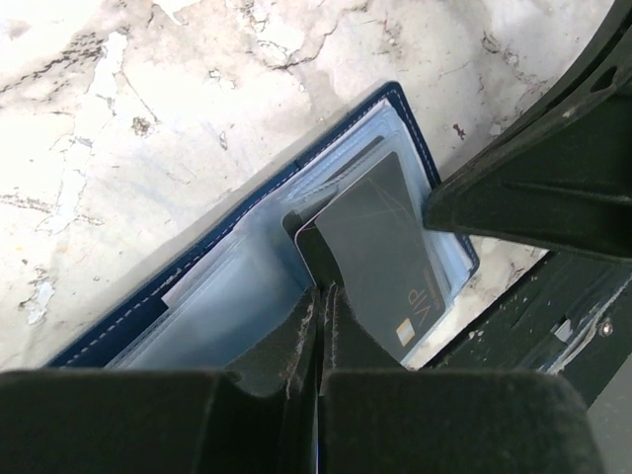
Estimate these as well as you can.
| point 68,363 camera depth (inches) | 5.2 |
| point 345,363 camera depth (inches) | 3.2 |
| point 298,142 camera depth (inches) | 6.3 |
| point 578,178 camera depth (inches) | 5.7 |
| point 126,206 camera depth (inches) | 5.3 |
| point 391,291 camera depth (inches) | 6.8 |
